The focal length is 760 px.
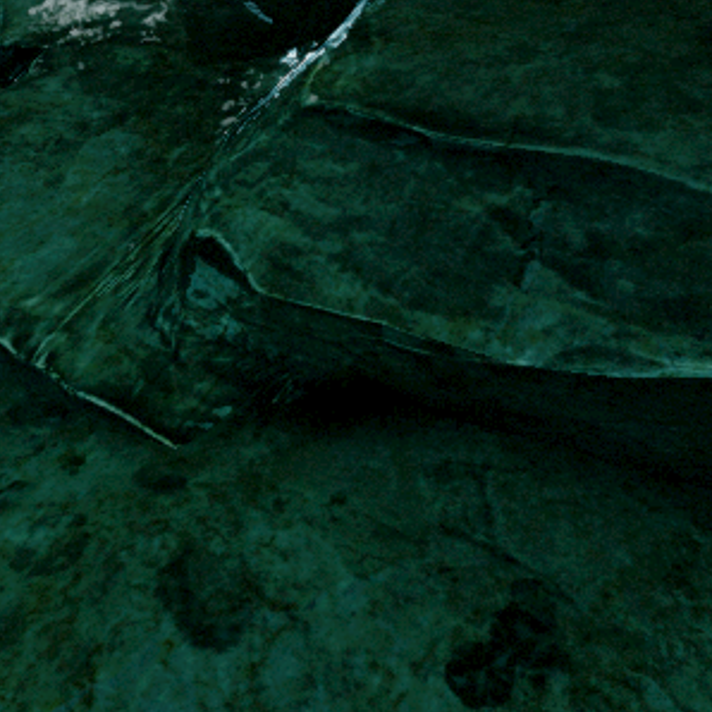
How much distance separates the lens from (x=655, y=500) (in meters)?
1.65

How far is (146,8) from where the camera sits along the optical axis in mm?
3703

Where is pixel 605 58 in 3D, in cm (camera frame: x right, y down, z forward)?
(75, -89, 215)

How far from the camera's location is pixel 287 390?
1.90 metres

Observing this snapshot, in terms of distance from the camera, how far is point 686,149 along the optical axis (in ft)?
5.71

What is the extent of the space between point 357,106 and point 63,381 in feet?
3.48

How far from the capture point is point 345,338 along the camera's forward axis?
183cm

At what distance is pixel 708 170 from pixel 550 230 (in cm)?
38

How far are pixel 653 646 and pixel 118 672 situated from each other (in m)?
0.93

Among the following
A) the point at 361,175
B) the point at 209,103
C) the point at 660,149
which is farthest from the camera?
the point at 209,103

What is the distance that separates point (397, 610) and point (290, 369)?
2.08ft

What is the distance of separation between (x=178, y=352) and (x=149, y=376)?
0.09 meters

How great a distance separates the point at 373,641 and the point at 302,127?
1.33 meters

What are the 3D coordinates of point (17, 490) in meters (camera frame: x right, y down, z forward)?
(-0.75, 0.28, 1.79)

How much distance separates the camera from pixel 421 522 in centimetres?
164

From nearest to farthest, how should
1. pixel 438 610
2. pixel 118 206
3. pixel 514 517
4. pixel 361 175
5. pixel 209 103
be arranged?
1. pixel 438 610
2. pixel 514 517
3. pixel 361 175
4. pixel 118 206
5. pixel 209 103

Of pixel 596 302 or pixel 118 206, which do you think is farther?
pixel 118 206

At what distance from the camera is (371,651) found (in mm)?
1454

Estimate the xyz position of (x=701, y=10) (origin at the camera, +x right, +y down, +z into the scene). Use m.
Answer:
(1.15, -1.14, 2.35)

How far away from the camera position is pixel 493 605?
4.92 feet

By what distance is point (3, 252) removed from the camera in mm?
2315

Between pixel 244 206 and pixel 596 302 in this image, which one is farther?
pixel 244 206

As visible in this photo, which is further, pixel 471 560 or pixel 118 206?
pixel 118 206
